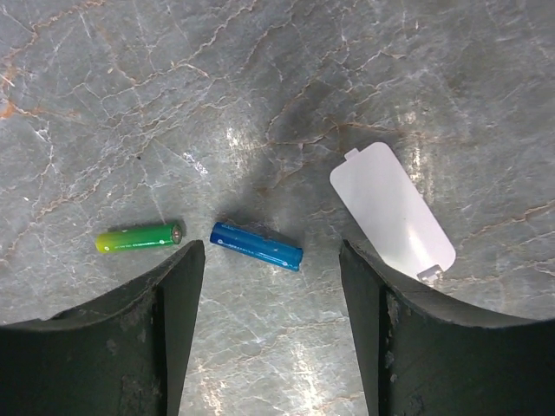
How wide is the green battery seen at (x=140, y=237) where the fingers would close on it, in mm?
11
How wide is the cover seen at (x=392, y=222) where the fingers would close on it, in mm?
27
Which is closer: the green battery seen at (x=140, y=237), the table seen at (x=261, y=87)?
table
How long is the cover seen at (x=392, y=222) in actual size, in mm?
64
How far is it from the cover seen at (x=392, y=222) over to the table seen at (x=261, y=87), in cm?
7.8
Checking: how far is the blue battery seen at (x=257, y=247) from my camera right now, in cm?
15.4
